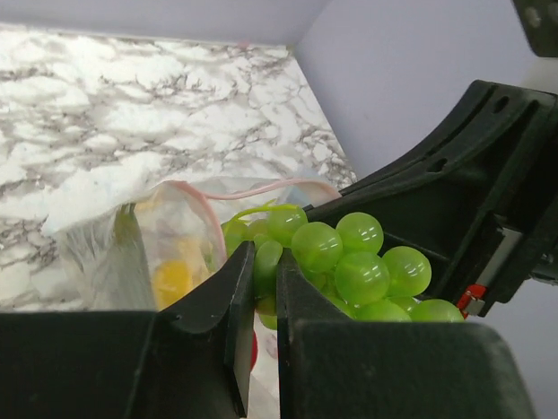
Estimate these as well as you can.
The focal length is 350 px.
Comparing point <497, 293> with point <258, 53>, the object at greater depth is point <258, 53>.
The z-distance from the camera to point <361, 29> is 29 inches.
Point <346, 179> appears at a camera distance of 30 inches.
